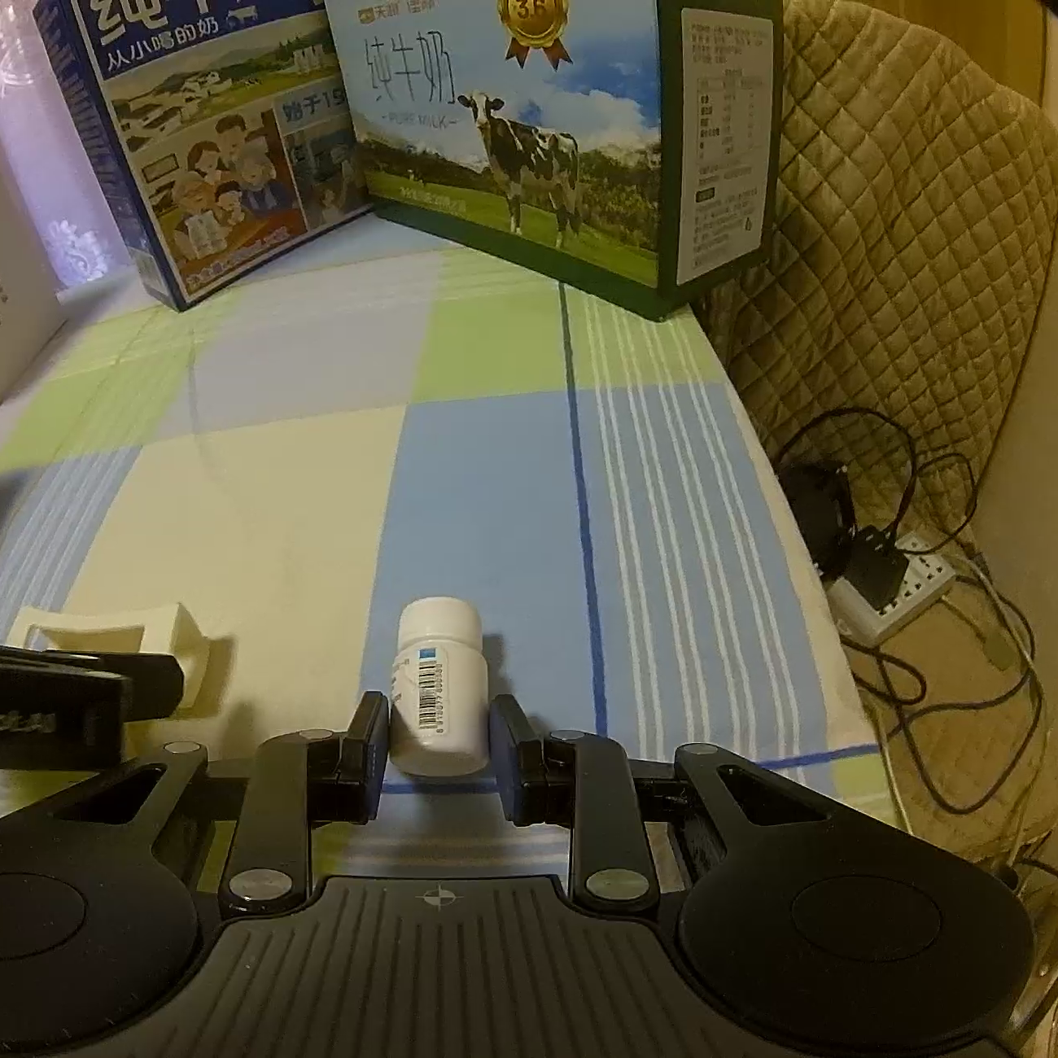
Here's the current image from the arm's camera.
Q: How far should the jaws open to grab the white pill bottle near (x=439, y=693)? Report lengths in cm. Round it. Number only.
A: 2
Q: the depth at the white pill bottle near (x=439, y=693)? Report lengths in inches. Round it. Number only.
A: 5
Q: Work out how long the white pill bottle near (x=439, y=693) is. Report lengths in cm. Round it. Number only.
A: 4
